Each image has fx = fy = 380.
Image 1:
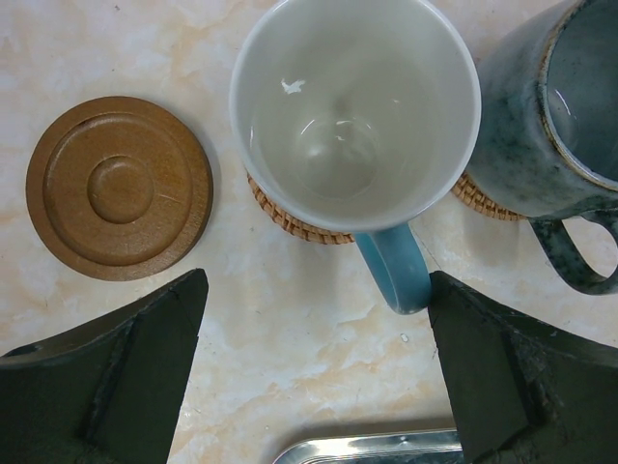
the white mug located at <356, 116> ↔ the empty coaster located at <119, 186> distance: 147 mm.
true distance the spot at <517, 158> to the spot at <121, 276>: 217 mm.
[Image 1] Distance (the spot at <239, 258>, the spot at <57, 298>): 117 mm.
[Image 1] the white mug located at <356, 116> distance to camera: 207 mm.
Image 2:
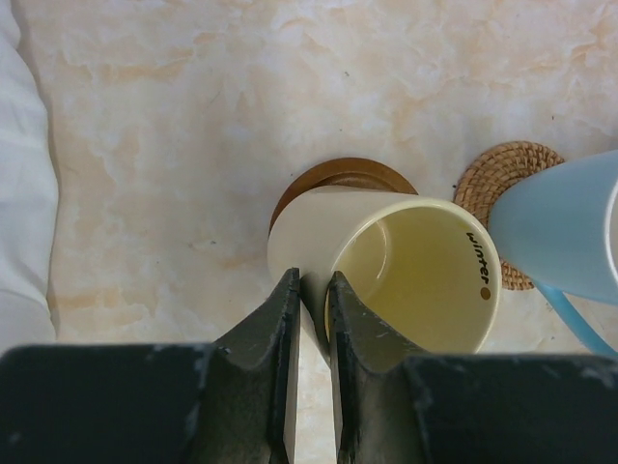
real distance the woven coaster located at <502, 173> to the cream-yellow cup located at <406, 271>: 120 mm.
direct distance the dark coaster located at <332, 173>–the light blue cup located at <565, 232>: 132 mm.
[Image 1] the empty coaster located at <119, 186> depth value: 226 mm.
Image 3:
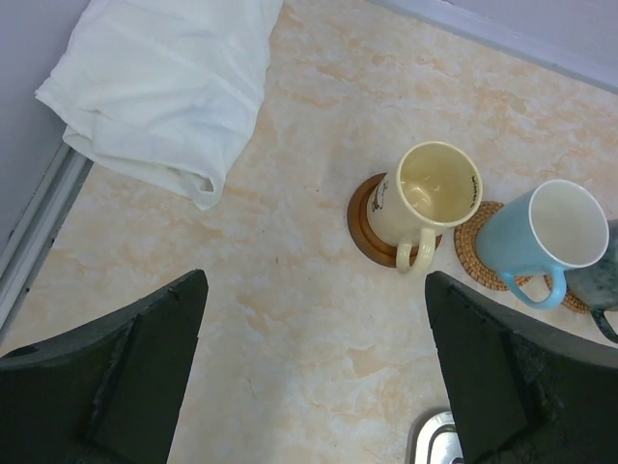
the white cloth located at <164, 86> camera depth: 398 mm.
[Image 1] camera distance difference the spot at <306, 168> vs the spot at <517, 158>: 65 mm.
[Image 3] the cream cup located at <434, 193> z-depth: 401 mm.
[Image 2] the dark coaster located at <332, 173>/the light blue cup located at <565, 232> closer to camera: The light blue cup.
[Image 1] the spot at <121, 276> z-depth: 223 mm.
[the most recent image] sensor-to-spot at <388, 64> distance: 489 mm.
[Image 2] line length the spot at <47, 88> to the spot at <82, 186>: 62 mm.
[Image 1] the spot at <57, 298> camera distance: 233 mm.
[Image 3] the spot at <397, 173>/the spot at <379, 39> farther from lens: The spot at <379, 39>.
